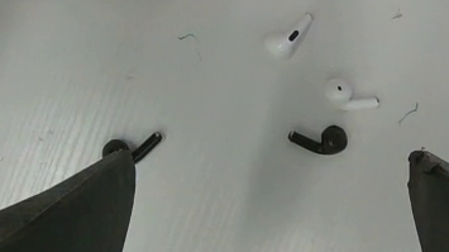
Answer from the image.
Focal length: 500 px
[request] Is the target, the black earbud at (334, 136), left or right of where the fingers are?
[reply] right
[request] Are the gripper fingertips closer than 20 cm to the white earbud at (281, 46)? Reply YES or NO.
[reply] YES
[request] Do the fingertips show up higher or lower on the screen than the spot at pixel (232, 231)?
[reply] higher
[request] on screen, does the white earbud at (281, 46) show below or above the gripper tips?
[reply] above
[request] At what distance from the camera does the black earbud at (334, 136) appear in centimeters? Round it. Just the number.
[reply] 28
